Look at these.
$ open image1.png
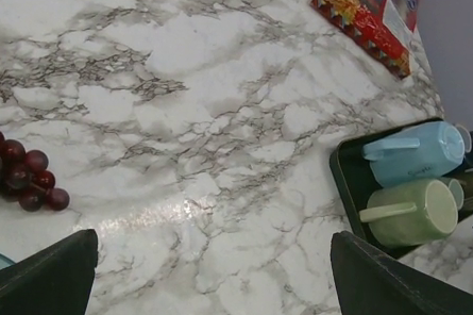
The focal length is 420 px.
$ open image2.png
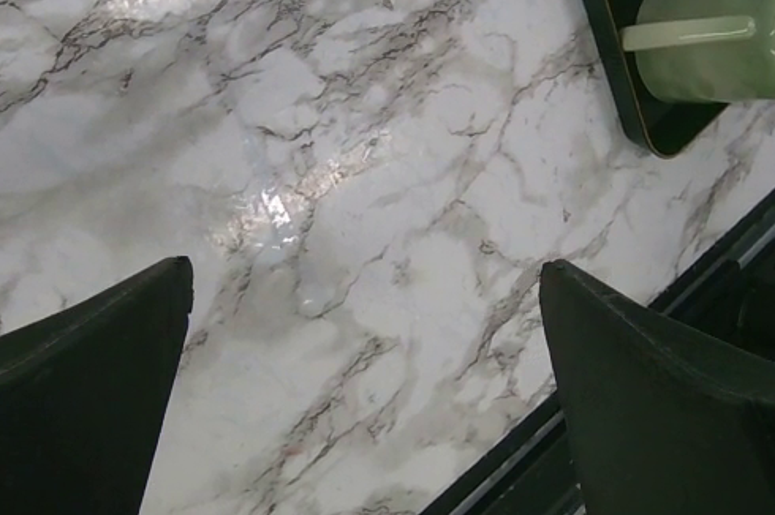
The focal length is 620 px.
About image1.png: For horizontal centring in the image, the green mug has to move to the left.
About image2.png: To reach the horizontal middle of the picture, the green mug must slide left.
